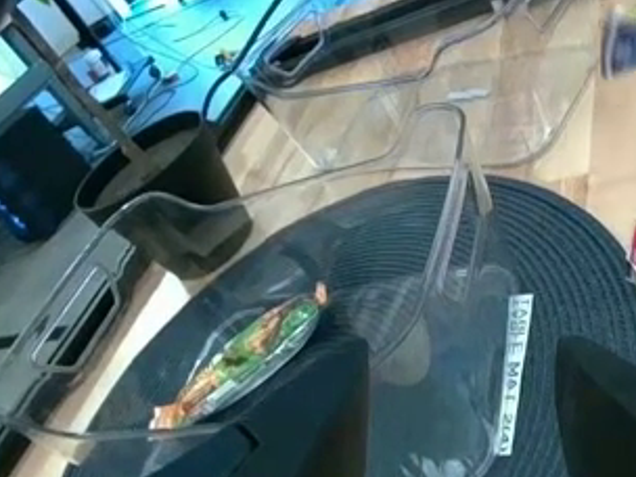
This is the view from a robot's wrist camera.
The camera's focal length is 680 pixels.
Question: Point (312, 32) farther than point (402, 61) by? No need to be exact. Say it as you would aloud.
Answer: Thirteen centimetres

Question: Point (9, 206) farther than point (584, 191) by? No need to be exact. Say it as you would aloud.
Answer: Two hundred ninety-eight centimetres

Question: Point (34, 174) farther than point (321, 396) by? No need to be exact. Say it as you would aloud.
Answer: Three hundred forty-one centimetres

